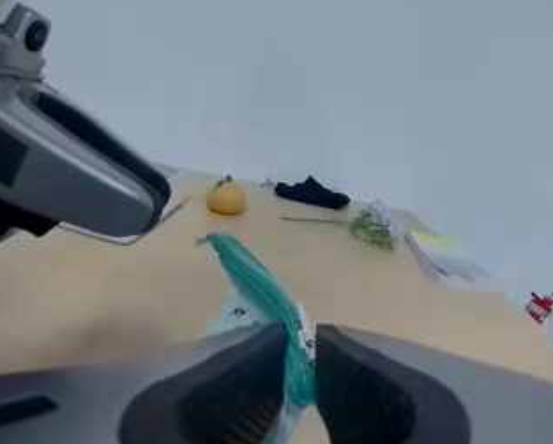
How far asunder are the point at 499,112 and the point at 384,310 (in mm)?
1071

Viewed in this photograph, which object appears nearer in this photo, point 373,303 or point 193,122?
point 373,303

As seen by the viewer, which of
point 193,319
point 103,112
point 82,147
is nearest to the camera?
point 82,147

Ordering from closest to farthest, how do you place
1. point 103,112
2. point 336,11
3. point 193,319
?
point 193,319, point 336,11, point 103,112

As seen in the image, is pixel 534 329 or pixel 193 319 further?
pixel 534 329

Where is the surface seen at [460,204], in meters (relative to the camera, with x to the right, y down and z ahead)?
(0.806, -0.067, 1.011)

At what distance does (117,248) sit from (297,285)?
0.32 meters

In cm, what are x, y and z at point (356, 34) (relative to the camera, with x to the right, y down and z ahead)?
(27.1, -66.0, 78.1)

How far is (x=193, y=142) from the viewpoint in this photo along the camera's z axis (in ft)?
3.10

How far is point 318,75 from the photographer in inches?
33.22

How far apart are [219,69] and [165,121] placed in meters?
0.28

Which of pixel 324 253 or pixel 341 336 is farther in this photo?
pixel 324 253

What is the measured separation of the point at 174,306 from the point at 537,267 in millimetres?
1844

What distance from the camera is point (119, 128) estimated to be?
927mm

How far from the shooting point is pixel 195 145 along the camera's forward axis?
0.95m

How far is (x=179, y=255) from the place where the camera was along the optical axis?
0.46 meters

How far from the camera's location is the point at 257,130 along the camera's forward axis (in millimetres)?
925

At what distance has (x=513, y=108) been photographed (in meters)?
0.83

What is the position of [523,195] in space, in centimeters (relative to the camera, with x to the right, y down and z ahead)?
(120.1, -10.7, 98.2)

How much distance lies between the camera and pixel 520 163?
92.4cm

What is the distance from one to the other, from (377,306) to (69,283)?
18.24 inches

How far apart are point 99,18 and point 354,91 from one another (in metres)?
1.02

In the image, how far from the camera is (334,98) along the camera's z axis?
0.87 m
